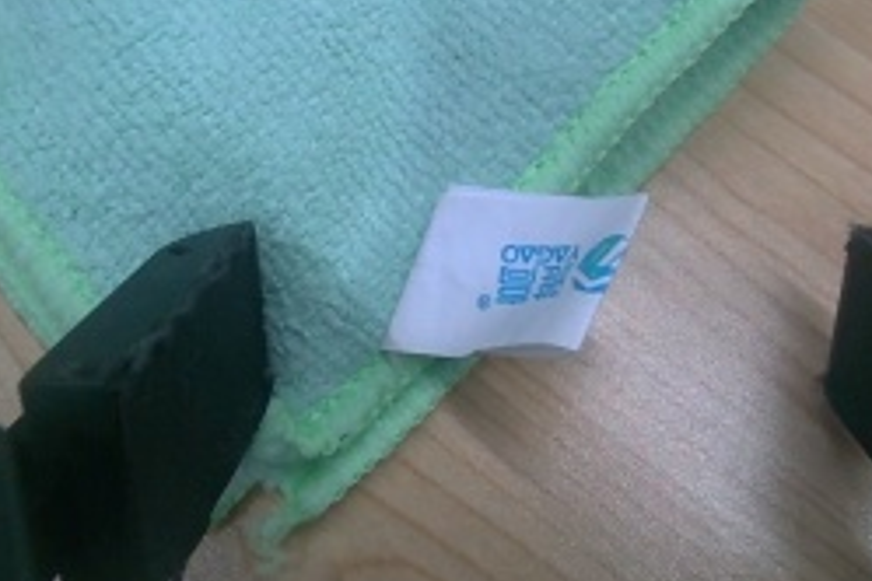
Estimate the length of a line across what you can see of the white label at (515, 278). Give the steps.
True size ≈ 2.1 cm
Opposite edges: (511, 353), (521, 195)
Size in the image = √((521 - 511)² + (353 - 195)²) = 158 px
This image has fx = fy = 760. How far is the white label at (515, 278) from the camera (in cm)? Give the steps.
Depth = focal length × true size / size in the image = 760 × 2.1 / 158 = 10.1 cm
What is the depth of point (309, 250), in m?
0.090
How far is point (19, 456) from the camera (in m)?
0.061
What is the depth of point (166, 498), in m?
0.067
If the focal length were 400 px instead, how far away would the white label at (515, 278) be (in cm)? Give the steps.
Depth = focal length × true size / size in the image = 400 × 2.1 / 158 = 5.3 cm
